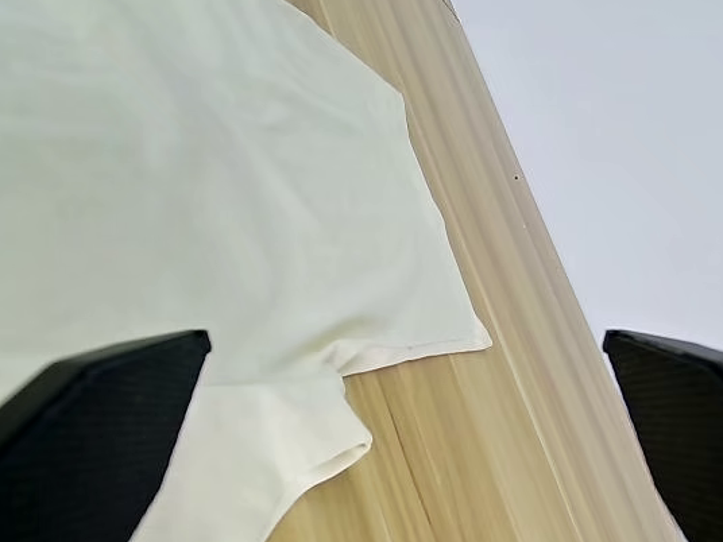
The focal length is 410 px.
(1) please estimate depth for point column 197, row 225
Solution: 20.4 cm.
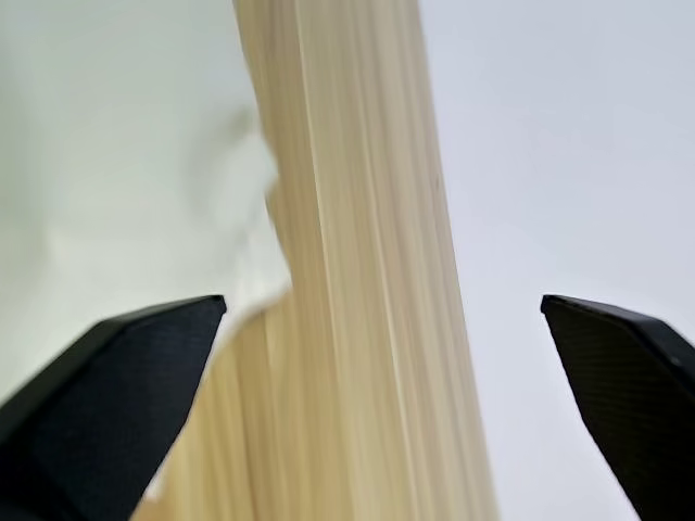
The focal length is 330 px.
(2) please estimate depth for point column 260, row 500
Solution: 19.2 cm.
